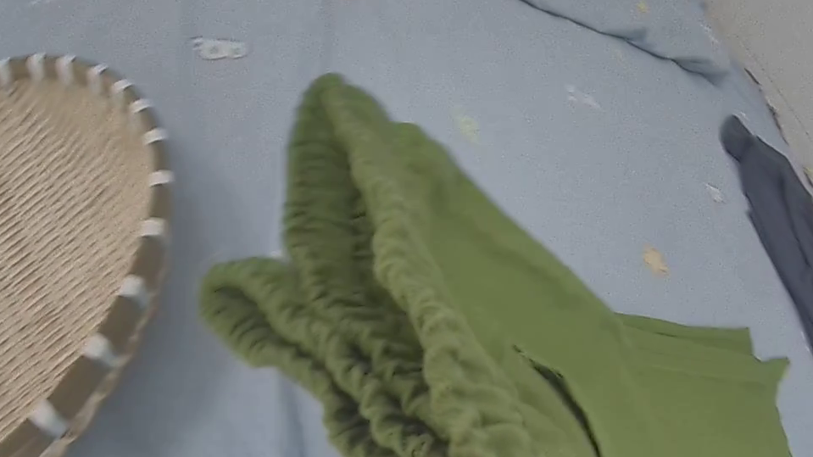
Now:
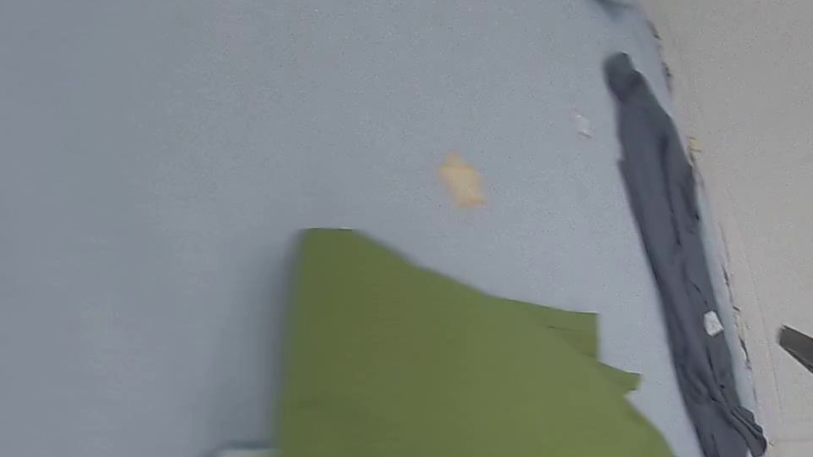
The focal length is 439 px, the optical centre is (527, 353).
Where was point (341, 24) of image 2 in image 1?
[568, 182]
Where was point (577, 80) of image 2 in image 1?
[703, 157]
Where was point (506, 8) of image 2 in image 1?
[644, 125]
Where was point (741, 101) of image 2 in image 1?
out of view
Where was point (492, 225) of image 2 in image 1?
[676, 282]
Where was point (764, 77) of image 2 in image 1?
out of view
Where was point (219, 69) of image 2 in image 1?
[530, 227]
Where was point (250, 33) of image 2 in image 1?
[533, 202]
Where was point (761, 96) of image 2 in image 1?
out of view
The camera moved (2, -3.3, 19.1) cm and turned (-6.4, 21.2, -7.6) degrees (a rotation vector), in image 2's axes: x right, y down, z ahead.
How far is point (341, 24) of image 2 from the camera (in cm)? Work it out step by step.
Match in image 1: (568, 182)
Lens distortion: too large to triangulate
Estimated depth ~ 20.1 cm
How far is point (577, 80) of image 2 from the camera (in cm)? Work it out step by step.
Match in image 1: (703, 157)
Lens distortion: too large to triangulate
Estimated depth ~ 44.7 cm
